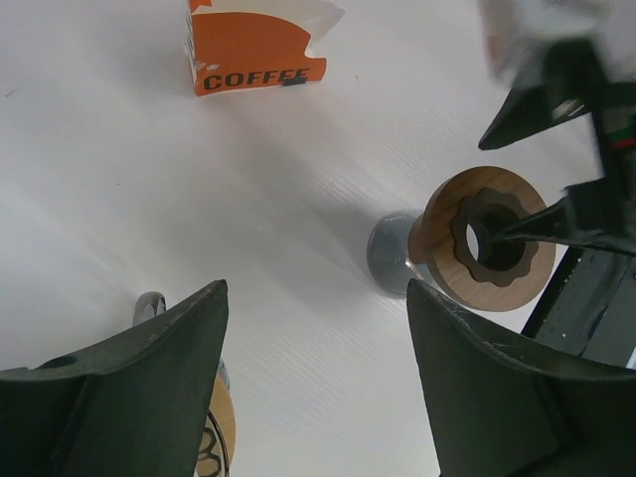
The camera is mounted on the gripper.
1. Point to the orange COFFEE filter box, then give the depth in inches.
<254, 48>, 12.0 inches
